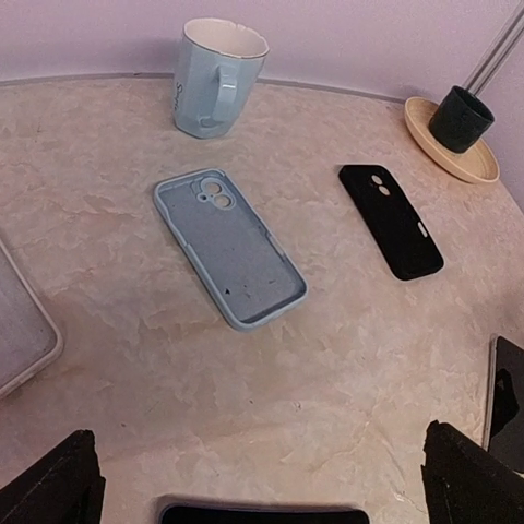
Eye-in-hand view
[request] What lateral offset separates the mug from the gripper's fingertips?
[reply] 3.9 centimeters to the left
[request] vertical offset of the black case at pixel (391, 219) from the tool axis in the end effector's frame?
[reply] 5.1 centimeters down
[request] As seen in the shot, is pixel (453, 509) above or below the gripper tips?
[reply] below
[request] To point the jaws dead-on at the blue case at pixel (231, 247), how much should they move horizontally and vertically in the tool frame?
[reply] 2.1 centimeters to the left, 4.4 centimeters down
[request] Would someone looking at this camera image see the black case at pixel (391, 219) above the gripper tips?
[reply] yes
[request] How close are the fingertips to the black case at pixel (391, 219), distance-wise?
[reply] 36.5 centimeters
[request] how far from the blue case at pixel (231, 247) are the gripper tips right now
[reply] 23.9 centimeters
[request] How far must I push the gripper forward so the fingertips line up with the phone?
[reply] 17.3 centimeters
